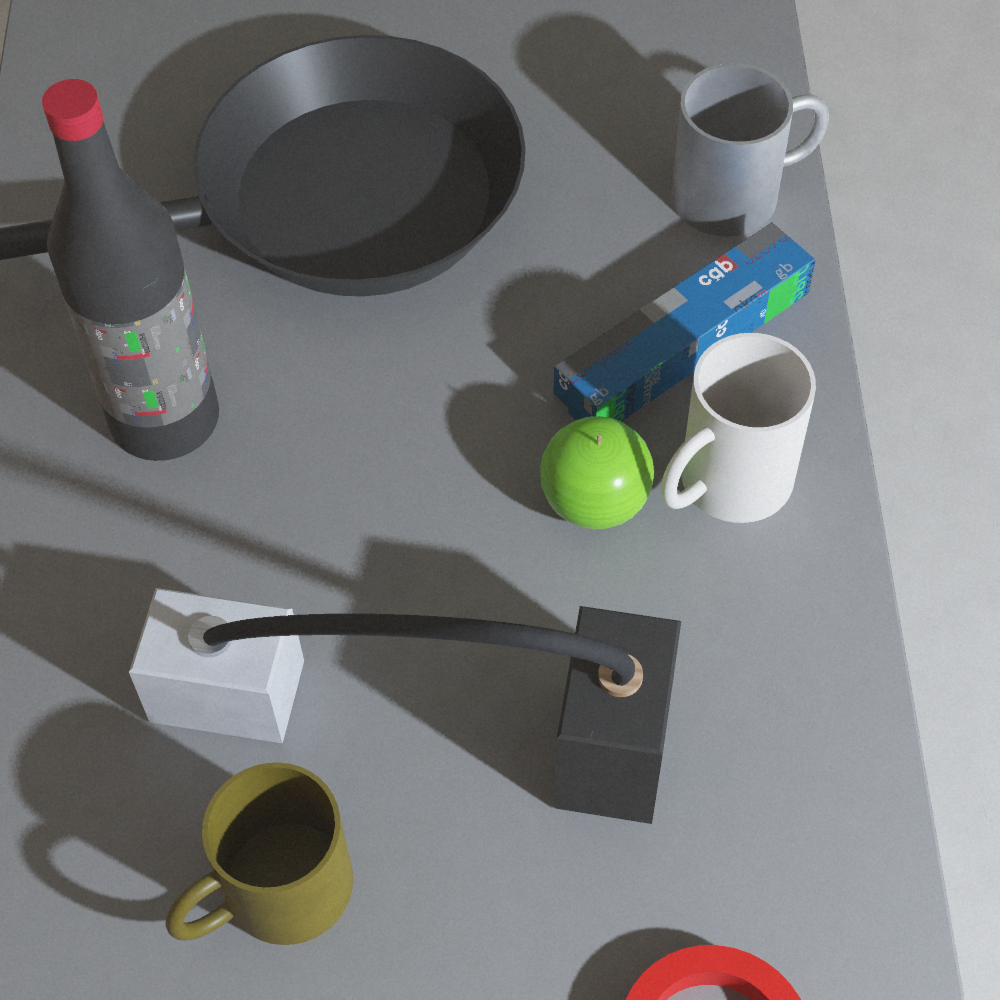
What's the z-distance of the bottle at pixel 126,289 from the camera in cm? Just the number. 106.5
The mug at pixel 271,849 and the spot at 816,971: distance in cm? Just the number. 32.3
Distance of the mug at pixel 271,849 from the lens in cm? Just the number. 106.5
I'm trying to figure out if the box at pixel 683,327 or the spot at 816,971 is closer to the camera. Which? spot at 816,971
Quick sanity check: the spot at 749,164 more than 70 centimetres out from the camera? Yes
